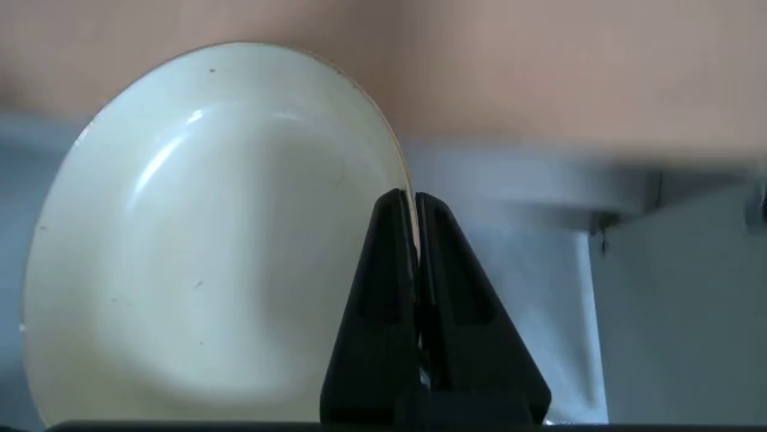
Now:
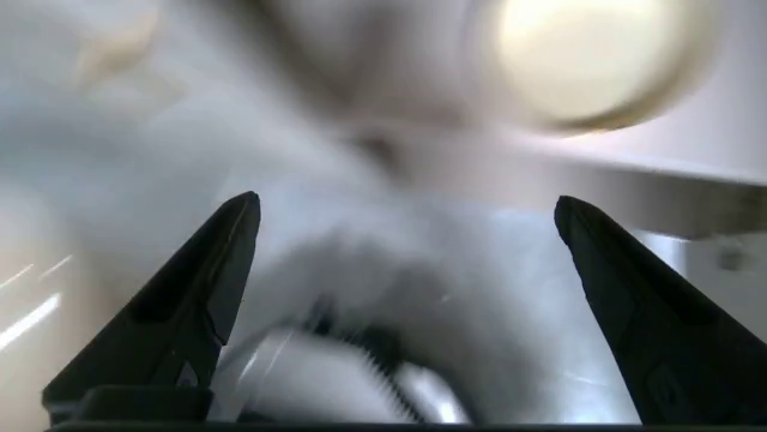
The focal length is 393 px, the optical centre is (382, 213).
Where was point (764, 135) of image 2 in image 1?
[567, 184]
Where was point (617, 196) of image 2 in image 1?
[542, 209]
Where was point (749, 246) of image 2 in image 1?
[600, 239]
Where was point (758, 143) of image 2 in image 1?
[565, 188]
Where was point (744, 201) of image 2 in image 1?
[600, 211]
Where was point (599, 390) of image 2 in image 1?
[549, 349]
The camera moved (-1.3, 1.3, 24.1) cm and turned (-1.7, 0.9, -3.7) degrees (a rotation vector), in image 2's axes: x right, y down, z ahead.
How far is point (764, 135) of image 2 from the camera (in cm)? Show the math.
In image 1: (567, 184)
Lens distortion: small
Without the rotation = (567, 184) rotated by (1.7, -0.9, 3.7) degrees = (562, 184)
Parallax in x = 562 - 764 = -202 px
Pixels from centre = 562 - 382 = 180 px
Depth = (focal length × move right - pixels from centre × move ahead) / parallax = (393 × (-1.3) - 180 × 24.1) / (-202) = (-510.9 - 4338) / (-202) = -4848.9 / (-202) = 24.0 cm
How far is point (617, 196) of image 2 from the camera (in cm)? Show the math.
In image 1: (542, 209)
Lens distortion: small
Without the rotation = (542, 209) rotated by (1.7, -0.9, 3.7) degrees = (535, 207)
Parallax in x = 535 - 617 = -82 px
Pixels from centre = 535 - 382 = 153 px
Depth = (focal length × move right - pixels from centre × move ahead) / parallax = (393 × (-1.3) - 153 × 24.1) / (-82) = (-510.9 - 3687.3) / (-82) = -4198.2 / (-82) = 51.2 cm
